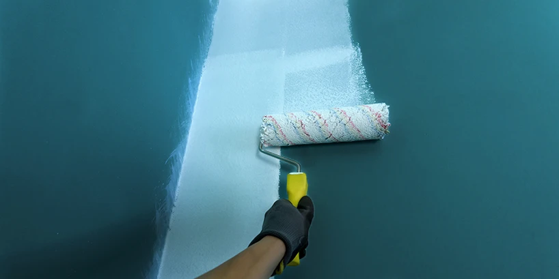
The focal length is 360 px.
How far away does the black glove sit from the point where this was shot? Tell me briefly. -> It's about 52.0 cm away.
How far away does the spot at (x=244, y=144) sit from the point where this was shot? Tell me briefly. -> It's about 73.1 cm away.
How far away does the yellow roller handle at (x=294, y=197) sit from the point where this was shot? Tell me briefly. -> It's about 60.7 cm away.
How far away does the spot at (x=514, y=149) sit from the point where this was shot? Tell me briefly. -> It's about 61.5 cm away.
How far away does the spot at (x=411, y=13) sit from the point where this was shot? Tell me briefly. -> It's about 78.9 cm away.
How far away does the spot at (x=89, y=168) sit from the point where this was shot? Tell me briefly. -> It's about 49.1 cm away.
